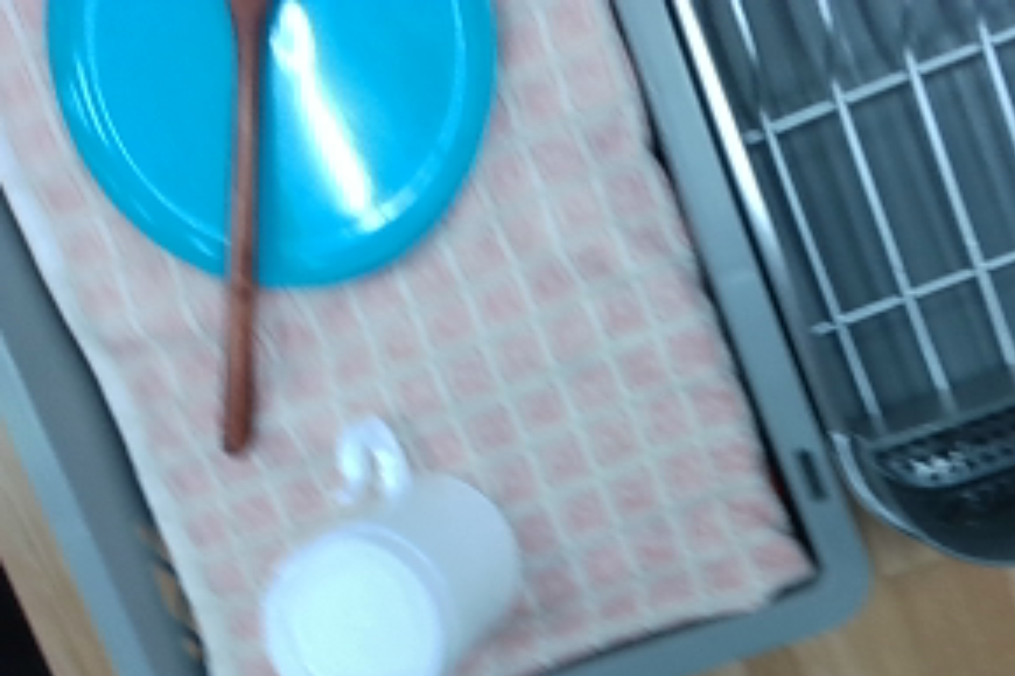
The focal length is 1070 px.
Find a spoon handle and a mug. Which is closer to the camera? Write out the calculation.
Spoon handle: at (243, 253), depth ≈ 41.6 cm
Mug: at (376, 611), depth ≈ 36.1 cm
Comparison: 36.1 < 41.6
Closer to the camera: mug
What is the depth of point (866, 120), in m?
0.46
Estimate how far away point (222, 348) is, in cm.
44.7
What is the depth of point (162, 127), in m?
0.42
